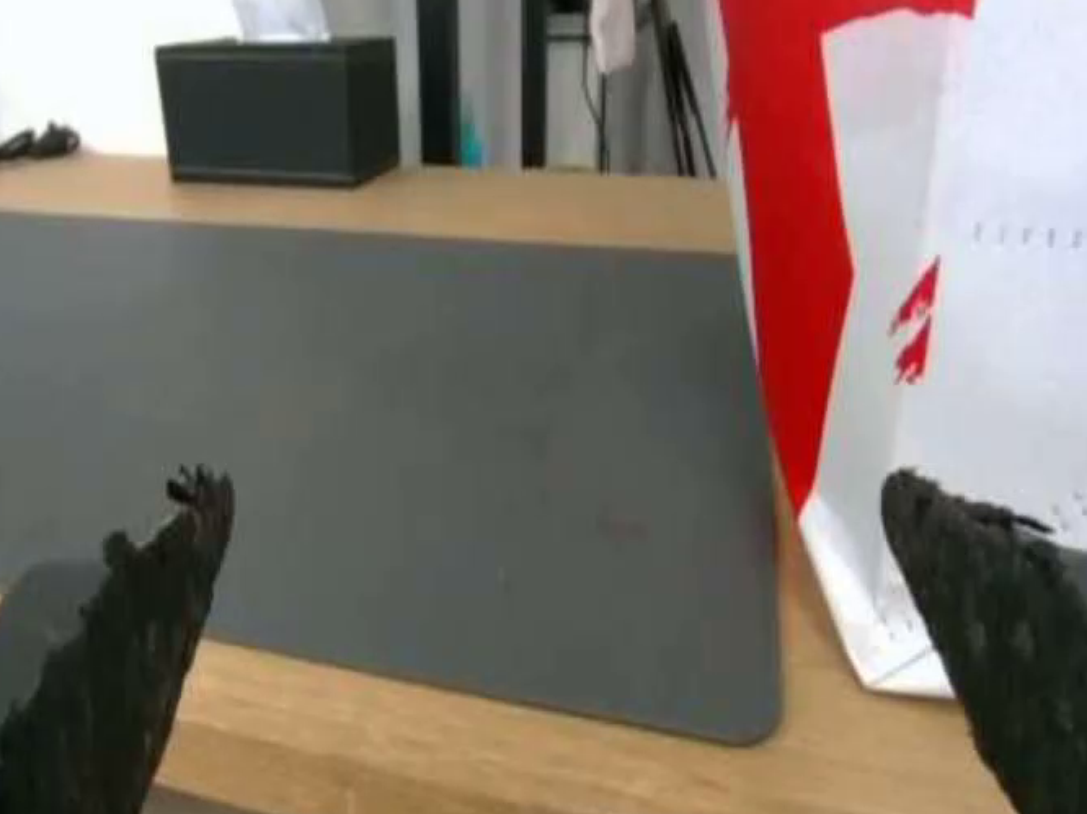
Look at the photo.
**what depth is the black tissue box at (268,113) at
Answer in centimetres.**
I'd estimate 75.2 cm.

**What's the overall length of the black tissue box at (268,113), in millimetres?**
Approximately 229 mm.

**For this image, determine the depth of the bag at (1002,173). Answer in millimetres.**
That's 192 mm.

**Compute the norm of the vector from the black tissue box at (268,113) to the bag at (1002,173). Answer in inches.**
approx 27.2 in

